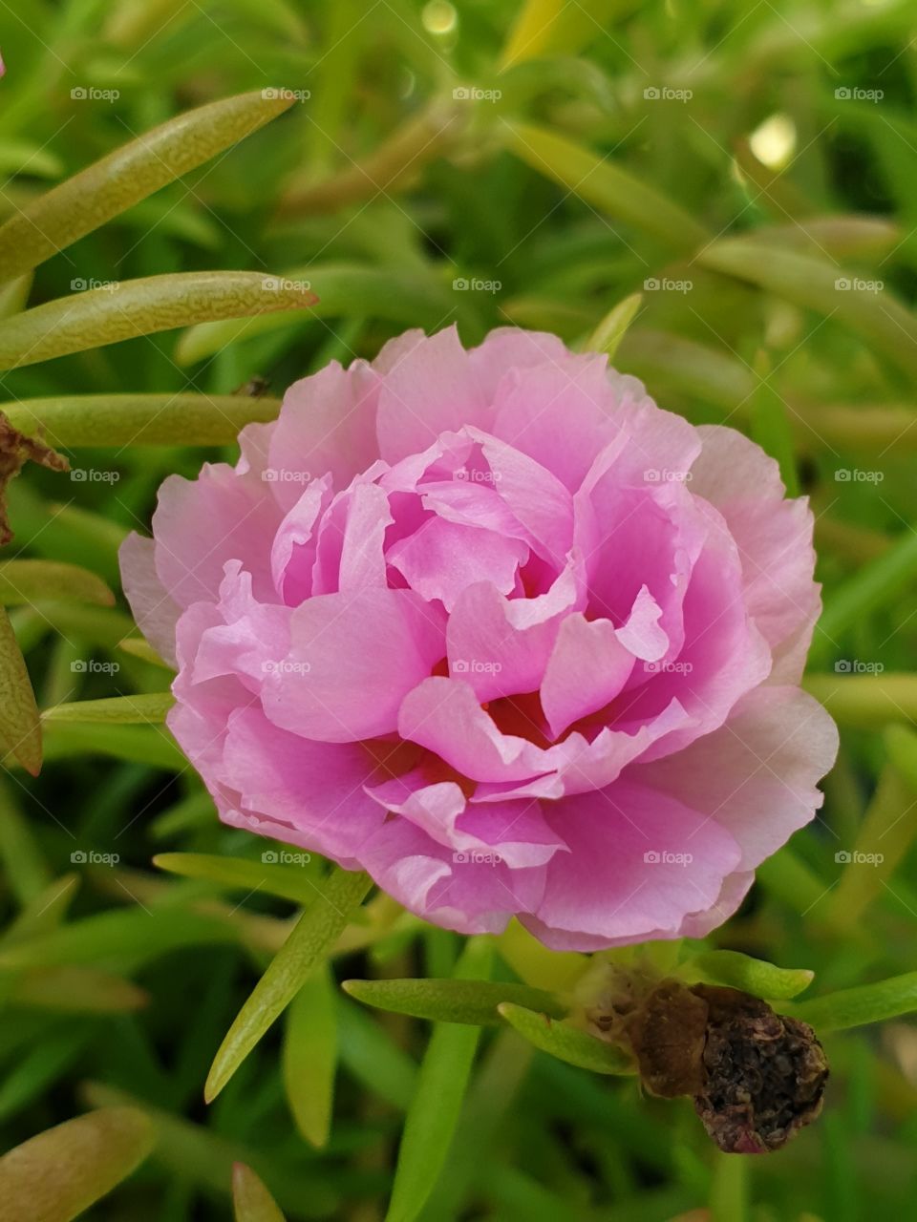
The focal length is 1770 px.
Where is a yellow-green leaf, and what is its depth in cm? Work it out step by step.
Location: (287, 970)
Edge pixels: (204, 1095), (358, 873)
Size in pixels = sqrt((358 - 204)^2 + (1095 - 873)^2) = 270 px
Real size: about 1.5 cm
Depth = focal length * real size / size in pixels = 1770 * 1.5 / 270 = 9.8 cm
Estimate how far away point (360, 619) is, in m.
0.094
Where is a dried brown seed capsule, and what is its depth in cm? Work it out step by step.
Location: (716, 1056)
Edge pixels: (602, 993), (817, 1112)
Size in pixels = sqrt((817 - 602)^2 + (1112 - 993)^2) = 246 px
Real size: about 1.4 cm
Depth = focal length * real size / size in pixels = 1770 * 1.4 / 246 = 10.1 cm
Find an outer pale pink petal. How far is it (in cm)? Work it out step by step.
Location: (763, 542)
Edge pixels: (724, 428), (799, 675)
Size in pixels = sqrt((799 - 724)^2 + (675 - 428)^2) = 258 px
Real size: about 1.5 cm
Depth = focal length * real size / size in pixels = 1770 * 1.5 / 258 = 10.3 cm
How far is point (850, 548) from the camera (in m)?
0.142
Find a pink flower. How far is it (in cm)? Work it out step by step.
Location: (499, 642)
Edge pixels: (161, 505), (826, 769)
Size in pixels = sqrt((826 - 161)^2 + (769 - 505)^2) = 715 px
Real size: about 4.0 cm
Depth = focal length * real size / size in pixels = 1770 * 4.0 / 715 = 9.9 cm
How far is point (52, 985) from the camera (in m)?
0.127
